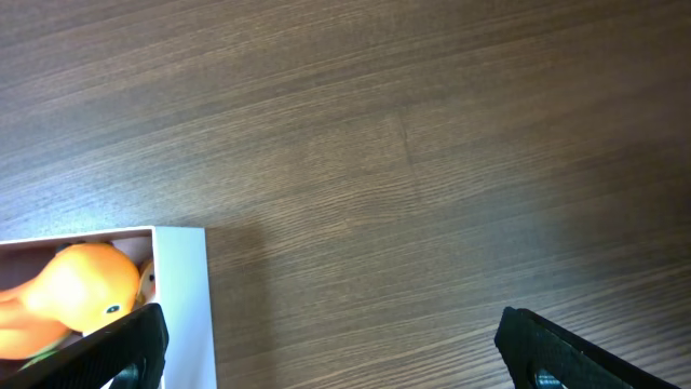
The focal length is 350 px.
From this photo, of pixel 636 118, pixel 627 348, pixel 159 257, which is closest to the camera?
pixel 159 257

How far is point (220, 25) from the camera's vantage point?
1.192ft

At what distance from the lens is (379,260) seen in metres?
0.330

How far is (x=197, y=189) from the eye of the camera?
34.2cm

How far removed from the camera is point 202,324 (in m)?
0.300

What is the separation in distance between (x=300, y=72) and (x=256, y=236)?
16.9 centimetres

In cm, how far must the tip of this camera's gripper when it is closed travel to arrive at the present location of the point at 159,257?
19.8

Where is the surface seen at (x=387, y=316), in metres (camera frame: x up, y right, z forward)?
(-0.113, 0.042, 0.324)

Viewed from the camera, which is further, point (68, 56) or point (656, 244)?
point (68, 56)

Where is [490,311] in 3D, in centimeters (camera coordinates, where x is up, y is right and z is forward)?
(-11.0, 13.8, 32.3)

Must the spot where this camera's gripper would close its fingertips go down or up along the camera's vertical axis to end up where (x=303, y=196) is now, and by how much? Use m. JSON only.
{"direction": "up", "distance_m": 0.032}

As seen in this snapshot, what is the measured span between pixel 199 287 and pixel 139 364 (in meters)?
0.242

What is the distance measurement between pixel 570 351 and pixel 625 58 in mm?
410

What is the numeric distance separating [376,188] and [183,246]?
7.03 inches

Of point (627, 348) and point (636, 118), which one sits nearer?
point (627, 348)

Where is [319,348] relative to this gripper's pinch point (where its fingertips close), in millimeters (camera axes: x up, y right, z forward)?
(-108, -21, 226)

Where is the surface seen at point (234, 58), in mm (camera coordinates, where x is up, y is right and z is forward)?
(138, -110, 358)

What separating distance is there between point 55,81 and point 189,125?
0.495 feet

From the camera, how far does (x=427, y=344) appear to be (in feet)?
1.051

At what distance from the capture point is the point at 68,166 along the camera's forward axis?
34.6cm

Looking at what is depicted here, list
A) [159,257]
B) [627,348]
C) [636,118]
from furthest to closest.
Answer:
[636,118] → [627,348] → [159,257]

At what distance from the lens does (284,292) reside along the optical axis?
0.328m

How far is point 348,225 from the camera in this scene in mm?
335

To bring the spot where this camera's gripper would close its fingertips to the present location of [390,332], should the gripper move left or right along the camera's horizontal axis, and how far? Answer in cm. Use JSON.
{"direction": "right", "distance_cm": 4.5}

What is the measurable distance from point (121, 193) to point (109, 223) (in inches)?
1.19

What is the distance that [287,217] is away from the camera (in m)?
0.337
